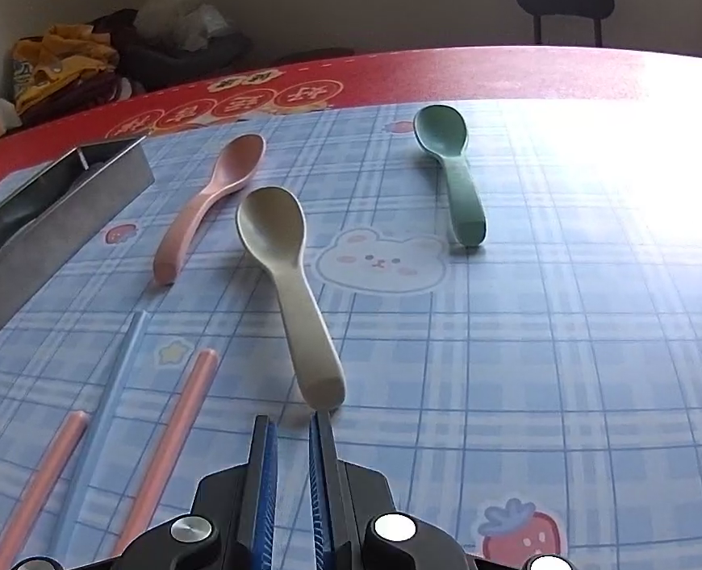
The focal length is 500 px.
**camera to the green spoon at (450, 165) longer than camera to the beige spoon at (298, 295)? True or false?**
True.

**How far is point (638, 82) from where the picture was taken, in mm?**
About 408 millimeters.

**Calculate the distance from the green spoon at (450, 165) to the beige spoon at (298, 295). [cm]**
About 12.4 centimeters.

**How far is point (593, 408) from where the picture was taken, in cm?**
About 15.9 centimeters.

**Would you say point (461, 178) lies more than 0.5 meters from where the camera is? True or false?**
False.

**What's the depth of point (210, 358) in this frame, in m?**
About 0.200 meters.

